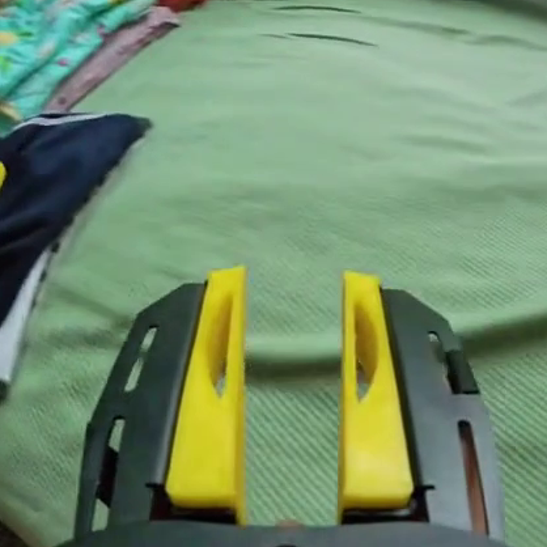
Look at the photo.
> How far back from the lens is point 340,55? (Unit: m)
0.600 metres.
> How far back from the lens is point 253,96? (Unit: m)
0.534 metres.
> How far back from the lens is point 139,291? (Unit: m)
0.347 metres.
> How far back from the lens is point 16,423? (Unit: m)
0.296 metres.
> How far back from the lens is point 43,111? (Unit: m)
0.579 metres.
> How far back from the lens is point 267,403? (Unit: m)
0.278 metres.
